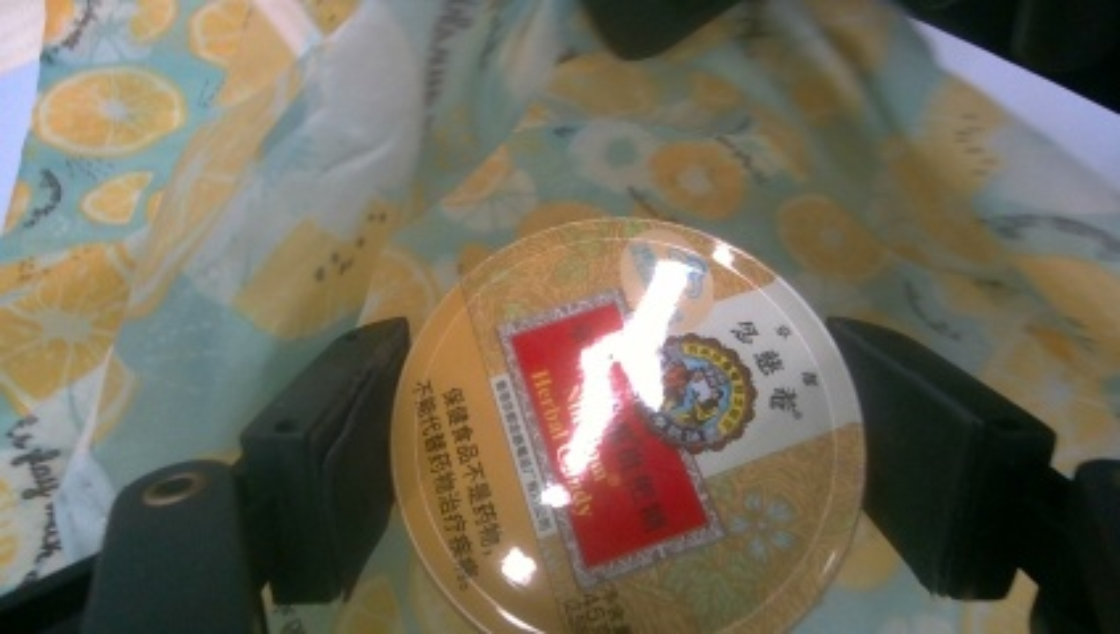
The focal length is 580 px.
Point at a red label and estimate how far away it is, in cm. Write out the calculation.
Pixel: (632, 508)
Endpoints: (567, 319), (646, 546)
Span in pixels = √((646 − 567)² + (546 − 319)²) = 240 px
Actual span ≈ 3.1 cm
Depth = focal length × actual span / span in pixels = 580 × 3.1 / 240 = 7.5 cm
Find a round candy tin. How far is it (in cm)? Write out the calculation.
Pixel: (627, 439)
Endpoints: (394, 425), (859, 425)
Span in pixels = 859 − 394 = 465 px
Actual span ≈ 6.0 cm
Depth = focal length × actual span / span in pixels = 580 × 6.0 / 465 = 7.5 cm
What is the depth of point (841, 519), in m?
0.07
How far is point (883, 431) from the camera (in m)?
0.08
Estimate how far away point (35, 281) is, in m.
0.19
